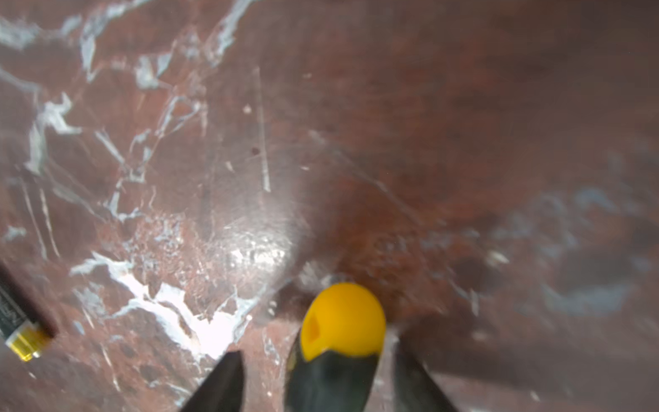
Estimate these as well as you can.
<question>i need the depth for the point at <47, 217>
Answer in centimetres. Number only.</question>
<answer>12.1</answer>
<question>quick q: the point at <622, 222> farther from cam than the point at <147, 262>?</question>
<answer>Nope.</answer>
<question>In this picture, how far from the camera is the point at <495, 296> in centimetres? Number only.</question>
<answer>8.6</answer>
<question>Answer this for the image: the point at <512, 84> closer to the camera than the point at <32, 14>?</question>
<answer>Yep.</answer>
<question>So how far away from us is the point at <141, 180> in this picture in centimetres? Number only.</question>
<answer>10.2</answer>
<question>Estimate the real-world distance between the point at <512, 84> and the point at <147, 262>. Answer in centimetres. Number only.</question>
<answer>13.7</answer>
